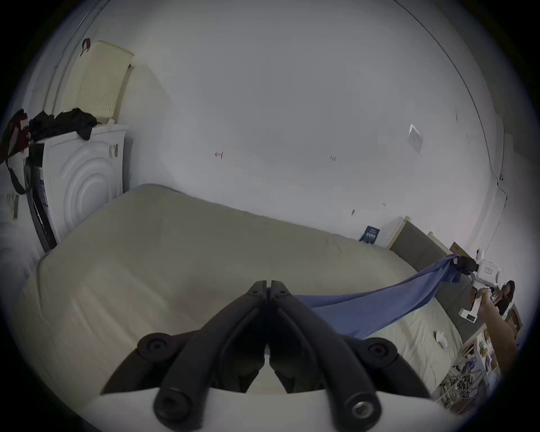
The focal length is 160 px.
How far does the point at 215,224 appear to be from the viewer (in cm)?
67.5

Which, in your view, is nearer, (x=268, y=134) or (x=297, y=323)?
(x=297, y=323)

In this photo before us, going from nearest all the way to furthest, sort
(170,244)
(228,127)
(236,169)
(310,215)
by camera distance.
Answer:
(170,244)
(228,127)
(236,169)
(310,215)

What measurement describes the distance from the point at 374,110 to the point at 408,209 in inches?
36.63

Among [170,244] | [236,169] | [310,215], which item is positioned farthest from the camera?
[310,215]

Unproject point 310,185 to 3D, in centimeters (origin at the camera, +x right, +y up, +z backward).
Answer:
(24.1, 19.2, -93.8)

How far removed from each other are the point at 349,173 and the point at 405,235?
79.4 cm

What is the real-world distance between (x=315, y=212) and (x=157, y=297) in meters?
0.957

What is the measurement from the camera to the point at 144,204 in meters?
0.578

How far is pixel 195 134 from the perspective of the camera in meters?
0.743

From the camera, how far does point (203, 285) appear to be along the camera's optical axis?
38.7 cm

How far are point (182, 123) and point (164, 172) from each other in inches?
12.32

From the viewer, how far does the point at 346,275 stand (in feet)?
2.132

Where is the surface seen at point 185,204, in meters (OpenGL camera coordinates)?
(-0.428, 0.063, -0.732)

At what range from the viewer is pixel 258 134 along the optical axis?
0.782 meters

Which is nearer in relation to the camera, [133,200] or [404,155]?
[133,200]

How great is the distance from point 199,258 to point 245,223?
0.349m

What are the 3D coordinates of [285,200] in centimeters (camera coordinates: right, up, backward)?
(9.3, 9.6, -96.8)

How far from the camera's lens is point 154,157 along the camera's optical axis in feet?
2.506

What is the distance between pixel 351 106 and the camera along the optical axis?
0.727 m

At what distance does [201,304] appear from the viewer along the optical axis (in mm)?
334

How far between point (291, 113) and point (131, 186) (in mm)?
1132

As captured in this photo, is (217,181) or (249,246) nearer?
(249,246)
